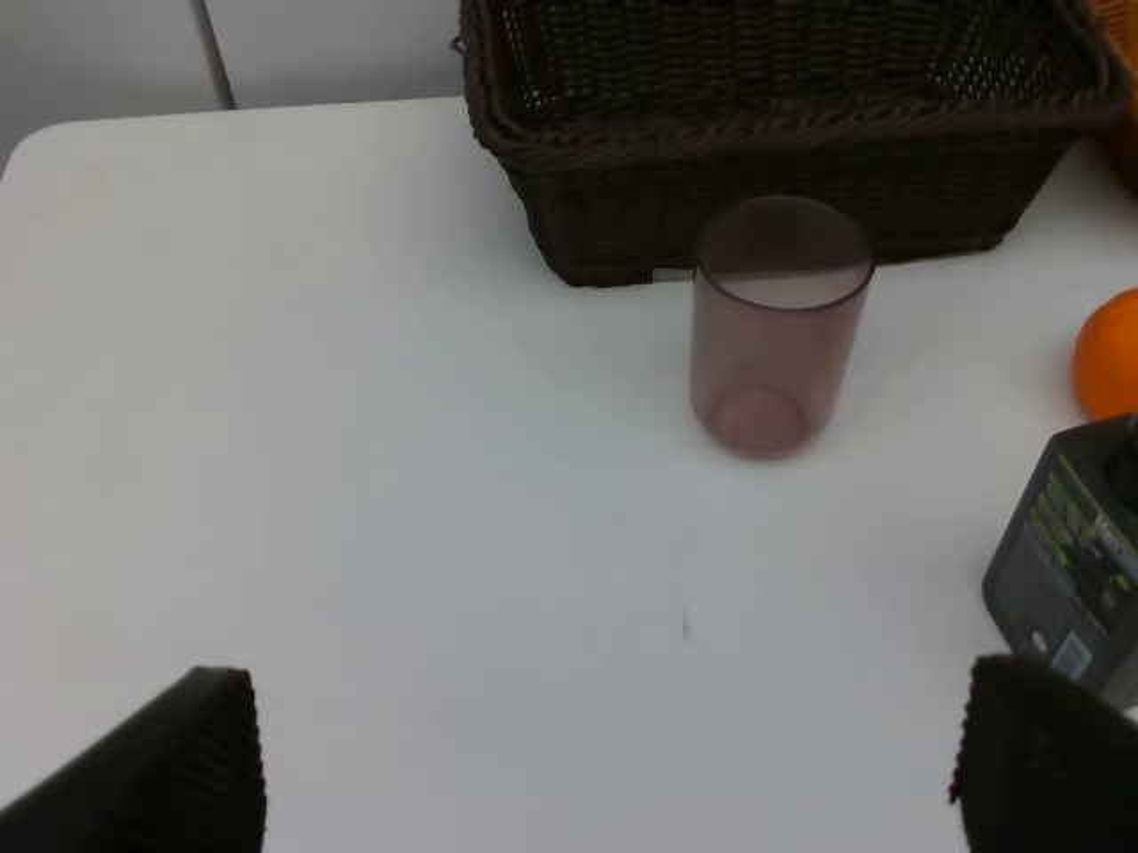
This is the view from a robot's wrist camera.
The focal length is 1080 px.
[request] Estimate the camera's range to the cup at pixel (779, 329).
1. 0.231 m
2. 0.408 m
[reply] 2
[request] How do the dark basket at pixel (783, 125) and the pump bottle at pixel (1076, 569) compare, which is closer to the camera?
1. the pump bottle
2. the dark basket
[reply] 1
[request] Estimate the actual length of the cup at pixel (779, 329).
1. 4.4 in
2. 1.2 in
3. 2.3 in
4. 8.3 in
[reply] 1
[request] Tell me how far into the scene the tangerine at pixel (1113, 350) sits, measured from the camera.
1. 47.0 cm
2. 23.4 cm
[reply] 1
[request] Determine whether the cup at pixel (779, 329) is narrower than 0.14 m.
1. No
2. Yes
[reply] 2
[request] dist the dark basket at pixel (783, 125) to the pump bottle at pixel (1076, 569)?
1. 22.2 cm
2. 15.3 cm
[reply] 1
